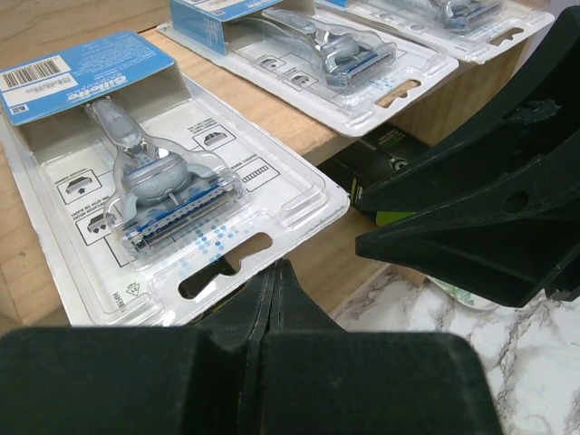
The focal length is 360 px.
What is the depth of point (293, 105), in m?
0.193
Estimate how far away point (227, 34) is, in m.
0.232
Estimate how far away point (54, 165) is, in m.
0.164
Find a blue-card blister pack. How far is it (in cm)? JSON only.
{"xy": [143, 177], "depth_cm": 13.1}
